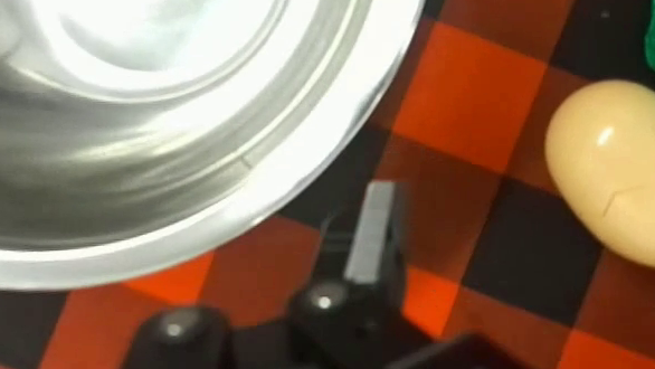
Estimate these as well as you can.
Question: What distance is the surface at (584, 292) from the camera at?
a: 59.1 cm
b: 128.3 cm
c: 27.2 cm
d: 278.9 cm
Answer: c

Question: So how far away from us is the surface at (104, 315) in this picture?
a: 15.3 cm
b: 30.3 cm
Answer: b

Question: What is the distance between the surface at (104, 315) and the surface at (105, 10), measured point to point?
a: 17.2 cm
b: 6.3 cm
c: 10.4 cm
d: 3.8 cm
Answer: c

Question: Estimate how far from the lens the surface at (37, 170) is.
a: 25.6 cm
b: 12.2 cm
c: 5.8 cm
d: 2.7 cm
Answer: a

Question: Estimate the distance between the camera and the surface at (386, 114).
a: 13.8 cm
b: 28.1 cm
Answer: b

